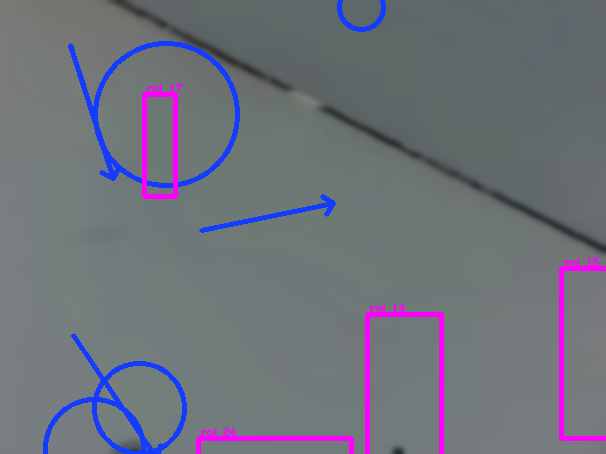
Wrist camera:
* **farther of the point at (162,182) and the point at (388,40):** The point at (162,182).
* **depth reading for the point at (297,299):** 35.3 inches.
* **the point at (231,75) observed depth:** 36.1 inches.
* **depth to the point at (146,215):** 35.1 inches.
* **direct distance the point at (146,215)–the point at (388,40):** 9.4 inches.
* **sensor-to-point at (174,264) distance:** 34.9 inches.
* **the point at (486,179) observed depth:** 35.8 inches.
